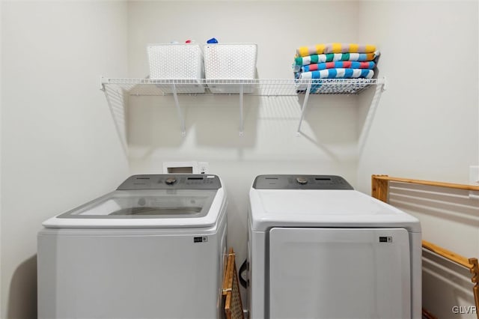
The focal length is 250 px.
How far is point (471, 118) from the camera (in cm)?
86.1
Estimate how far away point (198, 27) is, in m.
1.541
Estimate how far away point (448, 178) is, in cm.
94.2
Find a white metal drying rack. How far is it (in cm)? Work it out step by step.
Pixel: (230, 88)
Edge pixels: (105, 93), (383, 86)
Size in the image = sqrt((383 - 105)^2 + (93 - 86)^2) = 278 px
True size ≈ 157.1 cm
Depth = focal length * true size / size in the image = 250 * 157.1 / 278 = 141.3 cm
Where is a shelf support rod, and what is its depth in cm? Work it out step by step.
Pixel: (304, 106)
Edge pixels: (297, 135), (311, 80)
Size in the image = sqrt((311 - 297)^2 + (135 - 80)^2) = 57 px
True size ≈ 30.7 cm
Depth = focal length * true size / size in the image = 250 * 30.7 / 57 = 134.6 cm
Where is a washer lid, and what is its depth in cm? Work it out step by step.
Pixel: (150, 204)
Edge pixels: (43, 224), (224, 194)
Size in the image = sqrt((224 - 43)^2 + (224 - 194)^2) = 183 px
True size ≈ 80.3 cm
Depth = focal length * true size / size in the image = 250 * 80.3 / 183 = 109.7 cm
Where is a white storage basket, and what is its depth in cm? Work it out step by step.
Pixel: (177, 64)
Edge pixels: (147, 48), (203, 77)
Size in the image = sqrt((203 - 147)^2 + (77 - 48)^2) = 63 px
True size ≈ 31.8 cm
Depth = focal length * true size / size in the image = 250 * 31.8 / 63 = 126.2 cm
